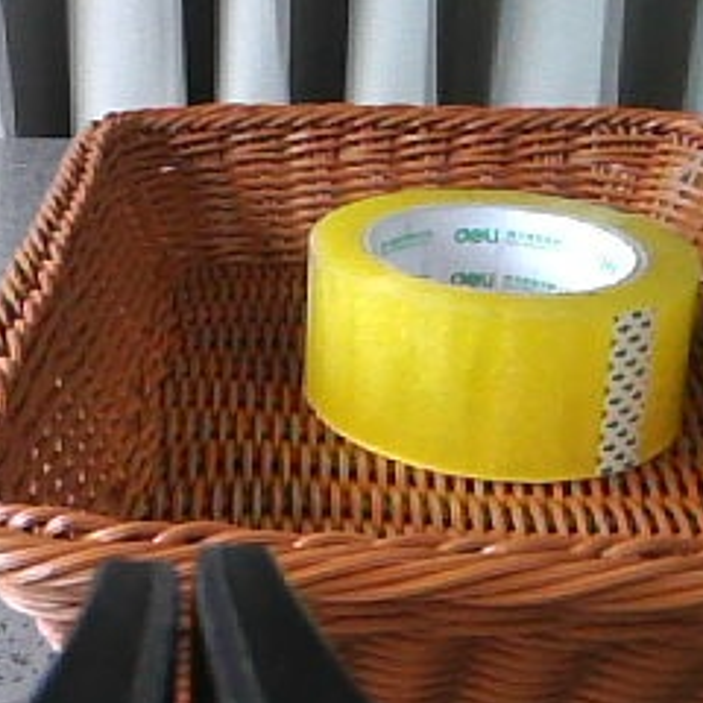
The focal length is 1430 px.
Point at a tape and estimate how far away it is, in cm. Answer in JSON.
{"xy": [496, 332], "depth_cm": 37.1}
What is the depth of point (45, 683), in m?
0.089
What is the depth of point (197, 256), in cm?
55.3
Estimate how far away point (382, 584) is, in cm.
24.7
